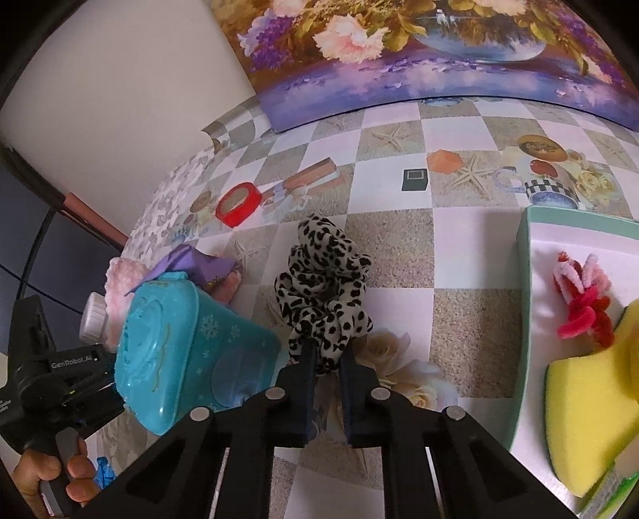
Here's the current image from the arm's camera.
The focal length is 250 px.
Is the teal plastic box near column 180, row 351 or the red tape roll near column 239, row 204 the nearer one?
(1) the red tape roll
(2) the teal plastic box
2
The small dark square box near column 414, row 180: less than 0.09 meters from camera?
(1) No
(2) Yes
1
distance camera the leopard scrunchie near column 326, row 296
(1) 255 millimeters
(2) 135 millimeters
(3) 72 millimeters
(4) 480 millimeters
2
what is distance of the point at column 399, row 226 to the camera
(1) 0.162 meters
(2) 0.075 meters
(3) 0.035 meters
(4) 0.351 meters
1
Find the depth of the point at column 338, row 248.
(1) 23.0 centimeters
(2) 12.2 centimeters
2
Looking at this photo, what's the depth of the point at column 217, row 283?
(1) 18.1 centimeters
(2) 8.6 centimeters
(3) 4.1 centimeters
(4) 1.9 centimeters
1
